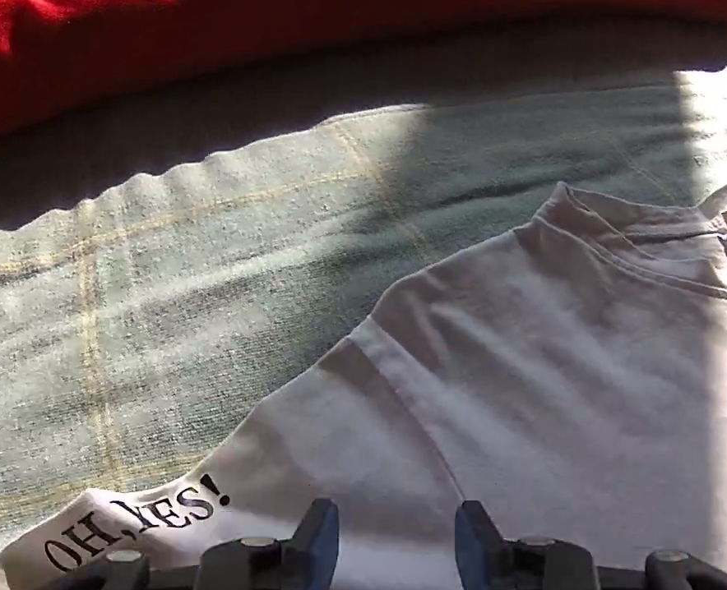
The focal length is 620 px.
camera to pixel (237, 306) distance pls
Round it.
Answer:
approx. 27 centimetres
what depth is pixel (182, 435) at
Round it.
Answer:
approx. 22 centimetres
Work out how far pixel (55, 214) is from the camera's viewpoint. Round it.
Answer:
approx. 32 centimetres
which of pixel (481, 400) and pixel (312, 295) does the camera see from farther away
Answer:
pixel (312, 295)
Compute the norm of the vector from pixel (312, 295) to pixel (181, 533). Round it.
Answer:
approx. 12 centimetres
Pixel (481, 400) and pixel (182, 435): distance? Round it.
Answer:
approx. 11 centimetres
How far away does pixel (181, 533) sit from the point where this was shot? Round it.
Answer:
approx. 19 centimetres
